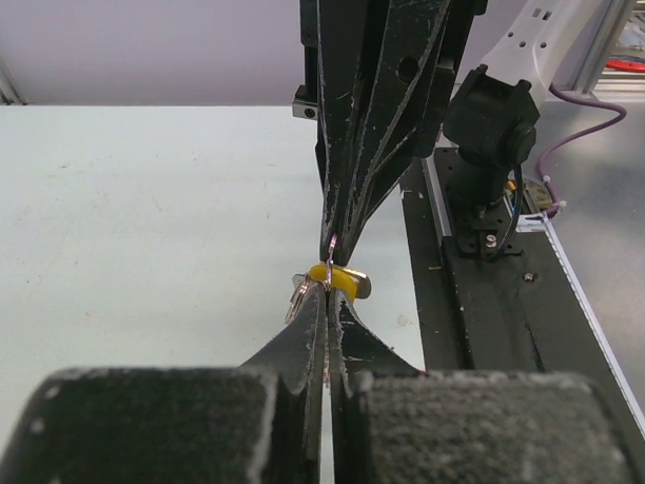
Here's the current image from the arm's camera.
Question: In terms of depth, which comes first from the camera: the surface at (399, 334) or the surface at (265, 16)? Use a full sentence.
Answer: Looking at the surface at (399, 334) and the surface at (265, 16), what sits nearer the lens is the surface at (399, 334).

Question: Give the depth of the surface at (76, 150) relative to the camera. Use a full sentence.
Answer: In this image, the depth of the surface at (76, 150) is roughly 60.7 cm.

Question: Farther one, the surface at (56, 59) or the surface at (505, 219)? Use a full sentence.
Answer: Depth comparison of the surface at (56, 59) and the surface at (505, 219): the farther is the surface at (56, 59).

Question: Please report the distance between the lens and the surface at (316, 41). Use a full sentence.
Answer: The camera sees the surface at (316, 41) at a depth of 17.4 cm.

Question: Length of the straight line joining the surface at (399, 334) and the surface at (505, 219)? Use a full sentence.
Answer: Taking depth into account, the surface at (399, 334) and the surface at (505, 219) are 19.8 cm apart.

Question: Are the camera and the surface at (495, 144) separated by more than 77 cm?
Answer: nope

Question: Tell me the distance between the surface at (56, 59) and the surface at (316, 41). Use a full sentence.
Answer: The direct distance between the surface at (56, 59) and the surface at (316, 41) works out to 74.6 cm.

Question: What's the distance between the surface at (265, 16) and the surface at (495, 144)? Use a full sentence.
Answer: From the surface at (265, 16) to the surface at (495, 144) it is 44.8 cm.

